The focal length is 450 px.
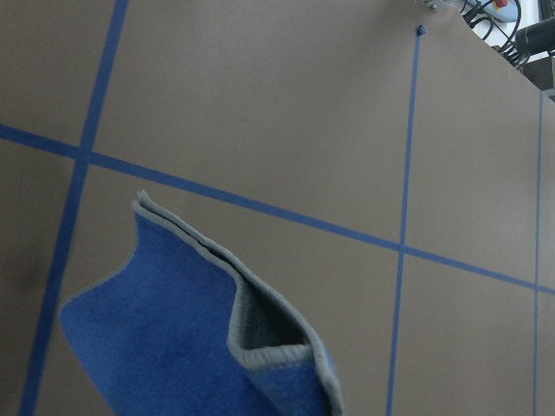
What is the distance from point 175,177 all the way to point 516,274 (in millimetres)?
642

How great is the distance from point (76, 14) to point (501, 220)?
0.69 meters

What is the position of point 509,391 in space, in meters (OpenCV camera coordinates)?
(0.378, 0.300, 0.725)

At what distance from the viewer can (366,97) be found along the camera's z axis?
0.57 metres

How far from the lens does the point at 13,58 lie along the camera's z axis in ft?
1.10

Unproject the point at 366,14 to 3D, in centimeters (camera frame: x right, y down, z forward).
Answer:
(11.6, -25.3, 58.3)

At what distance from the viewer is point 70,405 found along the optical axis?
1.117 ft

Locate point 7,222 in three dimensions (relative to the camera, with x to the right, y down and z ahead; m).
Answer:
(-0.194, 0.010, 0.325)

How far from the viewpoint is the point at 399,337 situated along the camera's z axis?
1.876ft

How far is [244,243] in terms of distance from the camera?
1.455 feet

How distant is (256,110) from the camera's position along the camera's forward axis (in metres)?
0.47

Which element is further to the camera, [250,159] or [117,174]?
[250,159]

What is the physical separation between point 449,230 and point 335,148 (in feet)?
0.81

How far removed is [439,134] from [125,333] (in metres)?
0.55

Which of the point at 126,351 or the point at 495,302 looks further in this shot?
the point at 495,302

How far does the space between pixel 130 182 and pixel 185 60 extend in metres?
0.13

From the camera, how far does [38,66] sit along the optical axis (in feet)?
1.13

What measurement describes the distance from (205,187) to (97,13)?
172mm

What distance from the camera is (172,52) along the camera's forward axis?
414mm

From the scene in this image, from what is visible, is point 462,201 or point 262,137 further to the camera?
point 462,201

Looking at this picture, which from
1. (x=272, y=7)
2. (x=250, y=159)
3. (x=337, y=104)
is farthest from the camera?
(x=337, y=104)

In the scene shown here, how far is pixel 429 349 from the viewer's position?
1.990ft

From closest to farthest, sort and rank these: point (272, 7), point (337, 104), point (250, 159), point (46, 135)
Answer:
point (46, 135)
point (250, 159)
point (272, 7)
point (337, 104)
